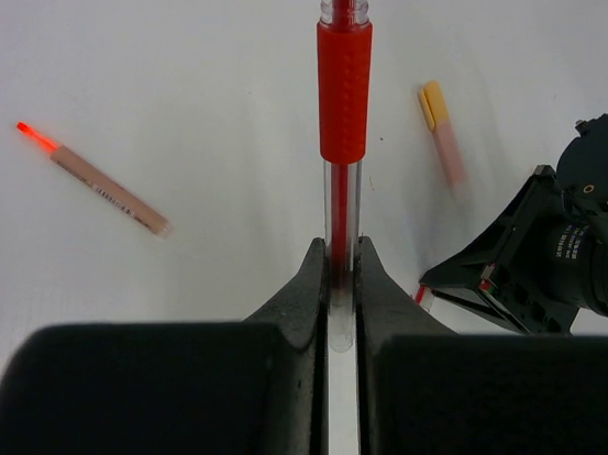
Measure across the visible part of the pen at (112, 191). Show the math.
Physical size ≈ 10.6 cm
Opposite edges: (18, 124), (169, 232)
Size in pixels = √((169 - 18)² + (232 - 124)²) = 186 px
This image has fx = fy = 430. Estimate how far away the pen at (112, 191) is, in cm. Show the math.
Depth = focal length · physical size / size in pixels = 430 · 10.6 / 186 = 24.5 cm
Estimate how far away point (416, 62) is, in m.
0.43
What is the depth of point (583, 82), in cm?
57.8
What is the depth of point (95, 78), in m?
0.28
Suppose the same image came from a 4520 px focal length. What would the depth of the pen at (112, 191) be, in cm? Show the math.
Depth = focal length · physical size / size in pixels = 4520 · 10.6 / 186 = 257.6 cm
